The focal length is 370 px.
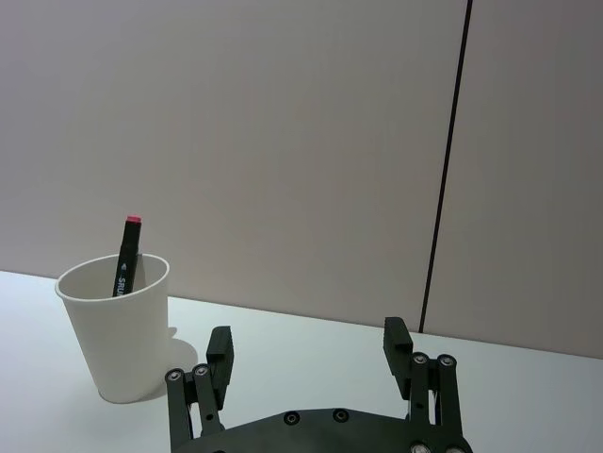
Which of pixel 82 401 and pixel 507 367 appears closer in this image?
pixel 82 401

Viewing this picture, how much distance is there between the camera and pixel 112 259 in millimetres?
346

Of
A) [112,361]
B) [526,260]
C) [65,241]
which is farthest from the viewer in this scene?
[65,241]

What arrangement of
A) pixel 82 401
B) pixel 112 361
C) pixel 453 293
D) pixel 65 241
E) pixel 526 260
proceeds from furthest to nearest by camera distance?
pixel 65 241, pixel 453 293, pixel 526 260, pixel 82 401, pixel 112 361

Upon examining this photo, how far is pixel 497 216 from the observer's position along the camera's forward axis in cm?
36.3

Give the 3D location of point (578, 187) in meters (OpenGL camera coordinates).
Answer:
(0.256, 0.036, -0.336)

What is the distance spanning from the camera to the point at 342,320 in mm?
449

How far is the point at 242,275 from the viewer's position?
1.513 feet

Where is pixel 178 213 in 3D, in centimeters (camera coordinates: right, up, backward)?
(-14.6, 1.6, -45.1)

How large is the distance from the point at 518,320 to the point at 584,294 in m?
0.066

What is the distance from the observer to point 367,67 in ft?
1.125

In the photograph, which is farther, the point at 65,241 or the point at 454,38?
the point at 65,241

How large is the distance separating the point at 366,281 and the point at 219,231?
0.184 m

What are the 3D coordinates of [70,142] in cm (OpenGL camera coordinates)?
(-28.0, 10.4, -45.0)

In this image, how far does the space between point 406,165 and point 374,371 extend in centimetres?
20.8

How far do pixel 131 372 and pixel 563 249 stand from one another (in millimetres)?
418

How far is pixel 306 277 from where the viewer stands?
440 millimetres

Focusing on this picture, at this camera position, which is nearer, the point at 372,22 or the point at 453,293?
the point at 372,22

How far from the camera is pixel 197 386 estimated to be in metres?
0.133

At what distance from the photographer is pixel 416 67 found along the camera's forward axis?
1.093 ft

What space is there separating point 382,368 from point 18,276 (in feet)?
1.723

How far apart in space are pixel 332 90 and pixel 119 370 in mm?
318

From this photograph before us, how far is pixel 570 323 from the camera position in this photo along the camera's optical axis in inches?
15.08
